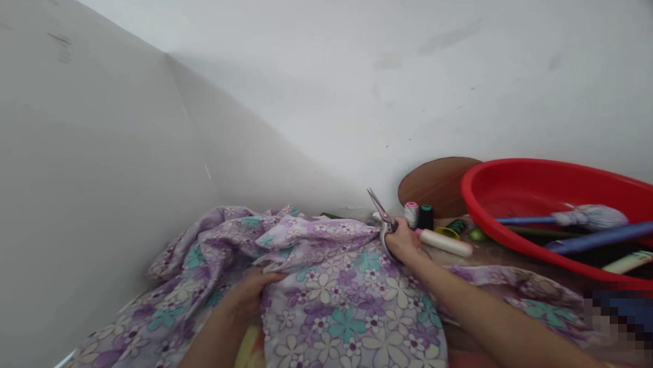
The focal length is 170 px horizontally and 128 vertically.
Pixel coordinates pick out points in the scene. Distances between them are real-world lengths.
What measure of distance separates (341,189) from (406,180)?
0.742 feet

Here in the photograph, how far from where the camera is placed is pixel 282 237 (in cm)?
35.3

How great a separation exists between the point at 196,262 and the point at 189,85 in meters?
0.707

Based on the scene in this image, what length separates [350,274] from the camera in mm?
369

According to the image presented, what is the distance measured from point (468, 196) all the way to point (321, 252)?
1.245 ft

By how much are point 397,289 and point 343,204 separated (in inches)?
15.55

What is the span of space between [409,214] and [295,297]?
409 millimetres

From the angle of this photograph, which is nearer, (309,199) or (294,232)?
(294,232)

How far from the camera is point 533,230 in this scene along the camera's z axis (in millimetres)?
409

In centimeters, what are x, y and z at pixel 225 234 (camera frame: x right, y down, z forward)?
(-24.9, 16.3, 43.6)

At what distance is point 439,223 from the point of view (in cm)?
55.3

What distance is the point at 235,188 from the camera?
0.737 metres

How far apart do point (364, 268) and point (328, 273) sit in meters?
0.073

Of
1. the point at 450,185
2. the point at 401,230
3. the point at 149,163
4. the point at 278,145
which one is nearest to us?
the point at 401,230

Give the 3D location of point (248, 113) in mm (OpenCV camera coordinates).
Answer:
(-270, -325, 586)

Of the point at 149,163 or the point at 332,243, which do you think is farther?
the point at 149,163

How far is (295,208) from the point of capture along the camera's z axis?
619mm

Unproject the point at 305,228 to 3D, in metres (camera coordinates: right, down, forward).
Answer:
(-0.043, 0.124, 0.368)

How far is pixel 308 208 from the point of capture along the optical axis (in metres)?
0.732

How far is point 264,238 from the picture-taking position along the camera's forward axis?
0.360 metres

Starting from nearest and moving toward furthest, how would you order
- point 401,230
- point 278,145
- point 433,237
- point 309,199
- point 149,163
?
point 401,230
point 433,237
point 278,145
point 309,199
point 149,163

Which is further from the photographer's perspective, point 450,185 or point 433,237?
point 450,185

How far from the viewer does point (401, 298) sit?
31.0cm
